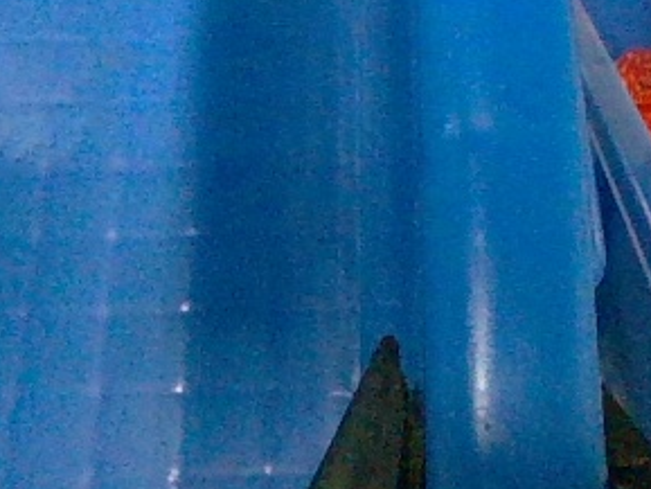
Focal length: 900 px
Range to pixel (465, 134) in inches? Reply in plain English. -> 3.5 inches, roughly.
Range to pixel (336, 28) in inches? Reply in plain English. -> 10.4 inches, roughly.
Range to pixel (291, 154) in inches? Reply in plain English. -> 9.9 inches, roughly.
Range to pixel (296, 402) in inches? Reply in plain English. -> 9.1 inches, roughly.
